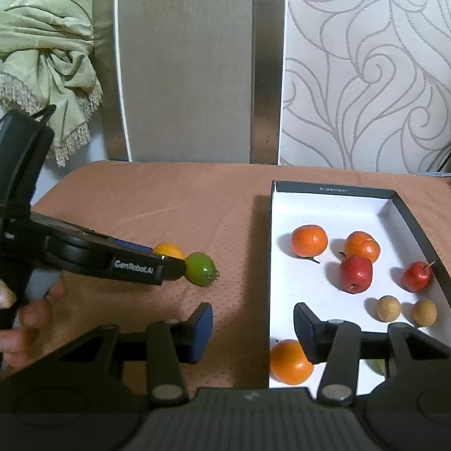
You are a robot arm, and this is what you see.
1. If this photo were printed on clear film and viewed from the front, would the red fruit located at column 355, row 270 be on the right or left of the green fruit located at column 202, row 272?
Right
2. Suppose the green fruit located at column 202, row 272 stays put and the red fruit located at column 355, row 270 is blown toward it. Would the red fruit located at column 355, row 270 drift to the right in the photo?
No
